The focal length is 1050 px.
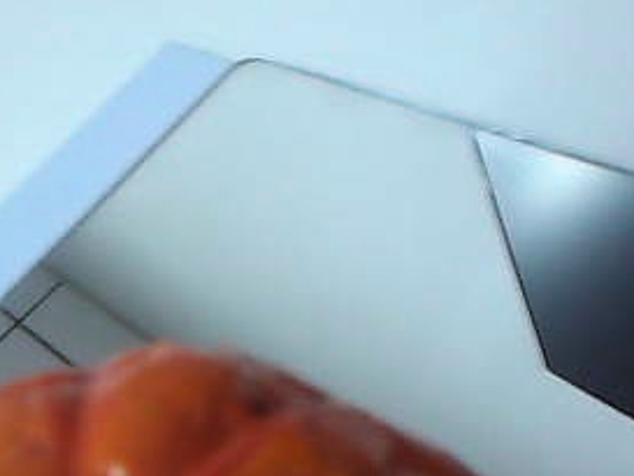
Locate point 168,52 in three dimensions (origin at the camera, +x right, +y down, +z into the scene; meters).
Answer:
(-0.035, -0.044, 0.247)

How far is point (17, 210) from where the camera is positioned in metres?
0.22

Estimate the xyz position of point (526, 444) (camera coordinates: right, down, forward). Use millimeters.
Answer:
(30, 29, 150)

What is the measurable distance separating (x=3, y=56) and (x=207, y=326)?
0.12 metres

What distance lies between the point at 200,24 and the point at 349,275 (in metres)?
0.10

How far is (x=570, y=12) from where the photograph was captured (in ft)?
0.69

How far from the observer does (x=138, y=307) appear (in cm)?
19.2

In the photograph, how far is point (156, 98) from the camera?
0.772 feet

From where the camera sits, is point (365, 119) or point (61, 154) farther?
point (61, 154)

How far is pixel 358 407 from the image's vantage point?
0.16 metres

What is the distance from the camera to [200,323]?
18.5cm

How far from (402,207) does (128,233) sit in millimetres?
56

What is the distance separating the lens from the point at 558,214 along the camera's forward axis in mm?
175

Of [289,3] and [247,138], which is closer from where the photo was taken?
[247,138]

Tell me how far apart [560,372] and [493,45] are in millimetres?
81

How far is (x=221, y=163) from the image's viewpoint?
8.33 inches

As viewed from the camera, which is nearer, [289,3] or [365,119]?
[365,119]

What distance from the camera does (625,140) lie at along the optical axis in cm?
18.3

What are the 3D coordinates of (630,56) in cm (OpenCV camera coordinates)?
(5.8, -3.4, 19.6)

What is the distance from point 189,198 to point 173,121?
0.03 m

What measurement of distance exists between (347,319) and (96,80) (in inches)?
4.22
